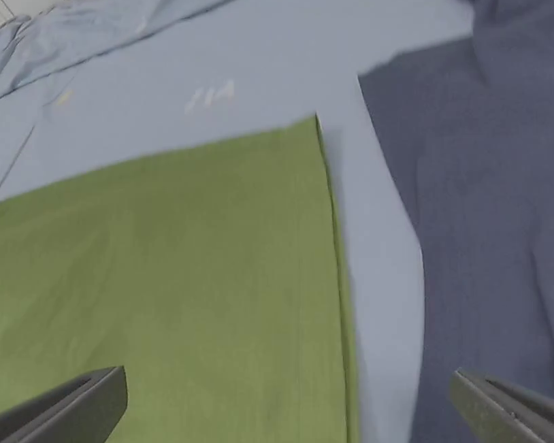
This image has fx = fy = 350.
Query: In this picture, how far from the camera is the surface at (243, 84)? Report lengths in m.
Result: 0.308m
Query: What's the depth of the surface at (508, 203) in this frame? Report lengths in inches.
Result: 6.2in
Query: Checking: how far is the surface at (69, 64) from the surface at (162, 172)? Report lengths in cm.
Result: 48.5cm
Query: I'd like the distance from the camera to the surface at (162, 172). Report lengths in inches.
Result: 9.9in
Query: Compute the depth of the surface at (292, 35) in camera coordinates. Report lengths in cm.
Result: 33.3cm
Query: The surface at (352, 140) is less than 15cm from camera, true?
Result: Nope
